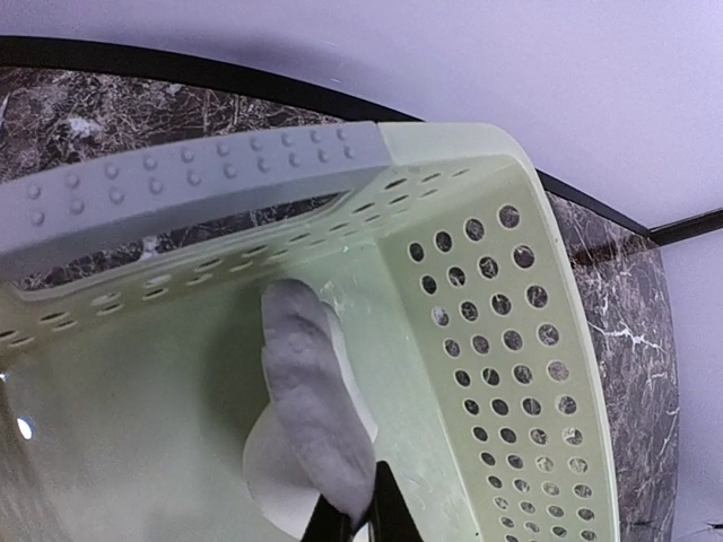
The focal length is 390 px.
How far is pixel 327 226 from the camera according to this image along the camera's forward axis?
0.114 m

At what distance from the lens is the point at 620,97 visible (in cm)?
22.0

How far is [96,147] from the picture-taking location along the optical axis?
0.398 feet

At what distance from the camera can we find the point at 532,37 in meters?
0.173

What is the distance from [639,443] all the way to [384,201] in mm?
460

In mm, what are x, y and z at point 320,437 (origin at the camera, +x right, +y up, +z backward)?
(-6, -32, -70)

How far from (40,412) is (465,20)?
0.812 ft

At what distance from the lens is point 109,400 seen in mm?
105

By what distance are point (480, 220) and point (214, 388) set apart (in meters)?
0.111

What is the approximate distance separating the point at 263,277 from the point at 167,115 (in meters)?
0.080

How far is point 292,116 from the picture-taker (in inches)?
6.81

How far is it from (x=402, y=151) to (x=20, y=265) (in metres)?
0.080

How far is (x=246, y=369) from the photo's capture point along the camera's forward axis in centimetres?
13.3

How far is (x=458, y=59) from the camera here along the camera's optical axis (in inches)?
7.61

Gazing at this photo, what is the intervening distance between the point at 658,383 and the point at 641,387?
0.095 m

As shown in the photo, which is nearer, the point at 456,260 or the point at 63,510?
the point at 63,510

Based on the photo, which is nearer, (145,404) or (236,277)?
(145,404)

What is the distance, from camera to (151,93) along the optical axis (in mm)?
137

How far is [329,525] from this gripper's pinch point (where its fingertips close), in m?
0.030

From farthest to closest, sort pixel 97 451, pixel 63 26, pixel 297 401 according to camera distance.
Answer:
1. pixel 63 26
2. pixel 97 451
3. pixel 297 401

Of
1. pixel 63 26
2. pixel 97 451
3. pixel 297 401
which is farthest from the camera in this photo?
pixel 63 26

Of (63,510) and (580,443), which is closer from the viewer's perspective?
(63,510)

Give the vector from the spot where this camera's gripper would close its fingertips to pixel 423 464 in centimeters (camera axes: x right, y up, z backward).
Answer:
(3.1, -3.6, -7.2)

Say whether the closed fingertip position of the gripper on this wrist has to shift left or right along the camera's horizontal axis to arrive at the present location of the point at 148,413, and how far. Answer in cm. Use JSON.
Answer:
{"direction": "left", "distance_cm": 7.0}

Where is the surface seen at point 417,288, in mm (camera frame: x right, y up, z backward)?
(28, -7, -166)

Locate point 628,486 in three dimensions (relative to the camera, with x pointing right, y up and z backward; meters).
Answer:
(0.309, -0.239, -0.309)

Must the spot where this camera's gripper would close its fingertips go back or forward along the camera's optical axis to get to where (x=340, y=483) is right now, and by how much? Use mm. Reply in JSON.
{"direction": "back", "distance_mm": 24}
